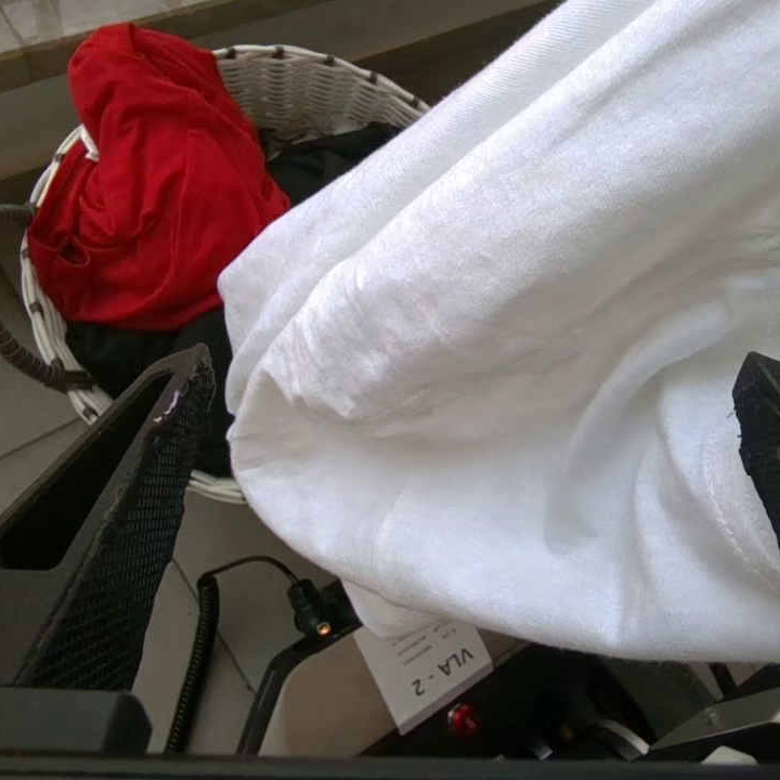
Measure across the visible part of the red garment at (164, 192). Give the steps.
Actual size: about 21.4 cm
Edges: (131, 327), (200, 48)
Size in the image = sqrt((200 - 131)^2 + (327 - 48)^2) = 287 px
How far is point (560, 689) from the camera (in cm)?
64.0
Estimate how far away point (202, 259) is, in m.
0.484
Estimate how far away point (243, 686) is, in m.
0.756
